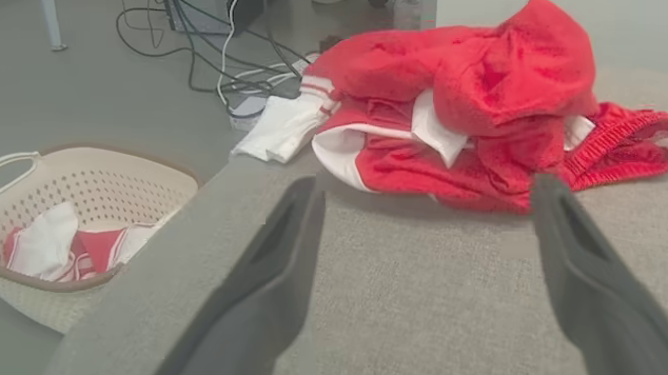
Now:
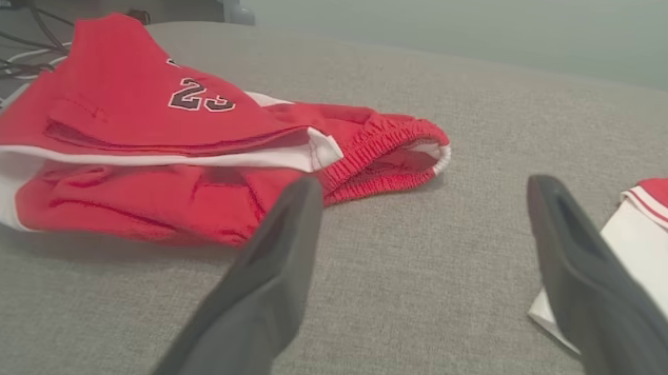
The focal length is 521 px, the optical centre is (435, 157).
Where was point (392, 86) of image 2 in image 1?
[615, 94]
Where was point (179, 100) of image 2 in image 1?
hidden
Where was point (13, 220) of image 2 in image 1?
[356, 181]
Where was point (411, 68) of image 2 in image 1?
[628, 79]
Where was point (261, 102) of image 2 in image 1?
hidden
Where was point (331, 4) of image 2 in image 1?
hidden
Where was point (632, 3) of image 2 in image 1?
out of view
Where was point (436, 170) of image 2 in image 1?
out of view
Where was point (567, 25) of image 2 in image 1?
out of view
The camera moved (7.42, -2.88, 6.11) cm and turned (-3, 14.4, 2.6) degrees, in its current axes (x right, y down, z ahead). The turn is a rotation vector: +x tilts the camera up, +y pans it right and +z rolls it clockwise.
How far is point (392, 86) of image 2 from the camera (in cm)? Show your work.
In image 1: (615, 94)
Lens distortion: small
Without the rotation = (615, 94) rotated by (3, -14.4, -2.6) degrees = (475, 65)
Disparity in x = 475 - 392 = 83 px
Pixels from centre = 475 - 435 = 40 px
Depth = (focal length × move right - pixels from centre × move ahead) / disparity = (521 × 7.42 - 40 × 6.11) / 83 = (3865.82 - 244.4) / 83 = 3621.42 / 83 = 43.6 cm
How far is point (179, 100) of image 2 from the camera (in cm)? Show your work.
In image 1: hidden, so can't triangulate
Estimated depth ≈ 30.2 cm
